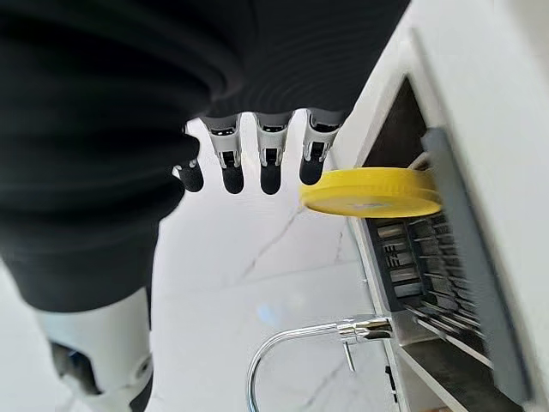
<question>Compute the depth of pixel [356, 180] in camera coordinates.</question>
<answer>27.5 centimetres</answer>
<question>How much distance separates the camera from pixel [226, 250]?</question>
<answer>74.5 centimetres</answer>
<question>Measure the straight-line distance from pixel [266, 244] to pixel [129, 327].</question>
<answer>65.9 centimetres</answer>
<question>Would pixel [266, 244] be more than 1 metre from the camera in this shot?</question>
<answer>no</answer>
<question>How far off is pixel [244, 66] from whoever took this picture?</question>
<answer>7.3 centimetres</answer>
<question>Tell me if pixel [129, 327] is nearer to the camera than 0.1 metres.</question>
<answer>yes</answer>
